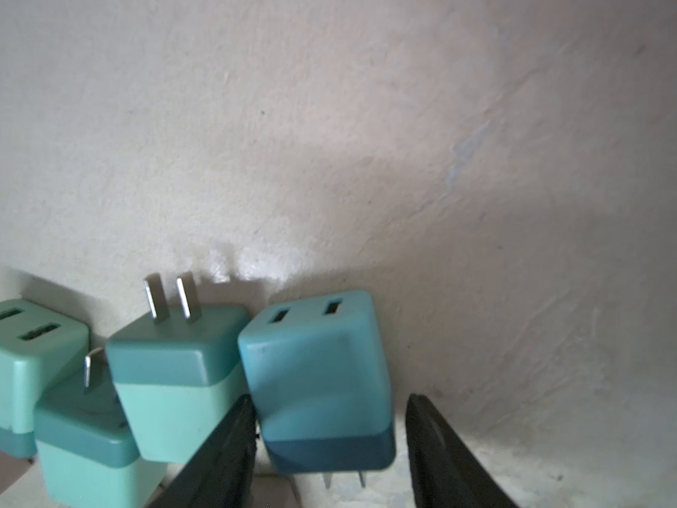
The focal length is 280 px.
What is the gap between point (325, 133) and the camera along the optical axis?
3.52 inches

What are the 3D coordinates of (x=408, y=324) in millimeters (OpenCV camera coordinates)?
(24, 23, 101)

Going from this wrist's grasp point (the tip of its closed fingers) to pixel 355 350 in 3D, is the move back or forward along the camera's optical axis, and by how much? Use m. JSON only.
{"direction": "back", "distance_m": 0.018}

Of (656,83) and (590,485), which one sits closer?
(656,83)

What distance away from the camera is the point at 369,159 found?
0.089 m

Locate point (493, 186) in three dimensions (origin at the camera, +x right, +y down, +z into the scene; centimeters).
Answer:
(4.6, -1.9, 8.6)

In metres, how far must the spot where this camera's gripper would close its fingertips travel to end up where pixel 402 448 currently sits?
0.039

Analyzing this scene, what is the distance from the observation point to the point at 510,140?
0.083 meters

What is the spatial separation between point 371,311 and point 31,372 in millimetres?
126

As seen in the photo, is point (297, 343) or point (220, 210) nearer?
point (297, 343)

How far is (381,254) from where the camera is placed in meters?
0.096

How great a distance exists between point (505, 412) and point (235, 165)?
0.408 feet

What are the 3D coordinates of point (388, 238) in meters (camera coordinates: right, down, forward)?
(0.016, -0.005, 0.095)

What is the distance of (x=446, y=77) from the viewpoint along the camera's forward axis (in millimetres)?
81

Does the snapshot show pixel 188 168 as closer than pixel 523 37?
No

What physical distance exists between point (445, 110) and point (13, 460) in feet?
0.822

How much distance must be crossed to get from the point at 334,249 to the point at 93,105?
97mm

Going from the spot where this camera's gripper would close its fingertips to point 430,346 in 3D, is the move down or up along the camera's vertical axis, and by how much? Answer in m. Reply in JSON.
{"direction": "up", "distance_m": 0.020}

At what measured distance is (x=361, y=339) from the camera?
0.078 meters

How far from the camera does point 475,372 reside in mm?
101

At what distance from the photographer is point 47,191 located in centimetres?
10.9

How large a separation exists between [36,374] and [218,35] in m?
0.131

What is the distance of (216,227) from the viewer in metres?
0.102

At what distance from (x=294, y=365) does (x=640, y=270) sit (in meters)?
0.105

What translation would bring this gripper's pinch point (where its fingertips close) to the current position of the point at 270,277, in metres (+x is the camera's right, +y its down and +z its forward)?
(-0.023, -0.042, 0.008)
